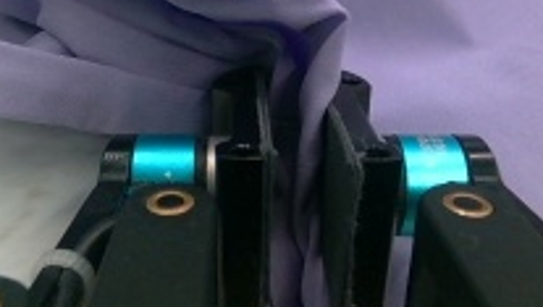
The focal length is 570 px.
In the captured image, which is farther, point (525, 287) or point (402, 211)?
point (402, 211)

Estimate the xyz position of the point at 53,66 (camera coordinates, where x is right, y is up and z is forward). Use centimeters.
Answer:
(-3.7, 1.5, 9.5)

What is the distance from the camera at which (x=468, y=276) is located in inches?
2.44

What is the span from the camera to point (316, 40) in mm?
92

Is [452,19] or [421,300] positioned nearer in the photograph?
[421,300]

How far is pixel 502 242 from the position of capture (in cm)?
6.6

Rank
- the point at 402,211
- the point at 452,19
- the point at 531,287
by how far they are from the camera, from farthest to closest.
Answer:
1. the point at 452,19
2. the point at 402,211
3. the point at 531,287

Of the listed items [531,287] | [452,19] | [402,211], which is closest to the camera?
[531,287]

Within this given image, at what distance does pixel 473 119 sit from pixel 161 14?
0.060 meters

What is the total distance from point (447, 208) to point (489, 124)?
41mm

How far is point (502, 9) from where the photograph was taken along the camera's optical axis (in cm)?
13.1

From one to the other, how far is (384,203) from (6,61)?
0.215 ft

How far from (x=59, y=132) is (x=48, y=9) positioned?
2.3 centimetres

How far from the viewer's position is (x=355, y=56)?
115 mm

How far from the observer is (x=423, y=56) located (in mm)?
119

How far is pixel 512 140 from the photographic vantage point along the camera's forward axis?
0.349 feet

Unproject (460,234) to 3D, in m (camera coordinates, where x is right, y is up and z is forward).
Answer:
(0.022, -0.009, 0.068)

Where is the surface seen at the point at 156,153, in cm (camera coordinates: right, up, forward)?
(-1.6, 0.0, 8.0)

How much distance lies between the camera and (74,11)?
99mm

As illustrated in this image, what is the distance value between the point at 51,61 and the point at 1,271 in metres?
0.038

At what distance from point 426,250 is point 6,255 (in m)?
0.071

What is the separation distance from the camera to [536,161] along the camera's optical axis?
0.347 ft
